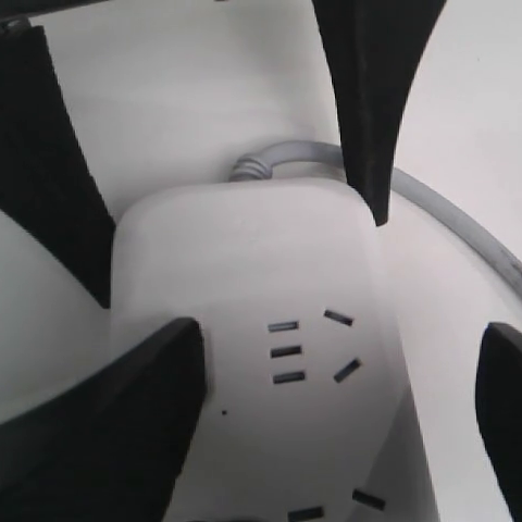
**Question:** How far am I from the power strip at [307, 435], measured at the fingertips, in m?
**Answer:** About 0.012 m from the power strip at [307, 435].

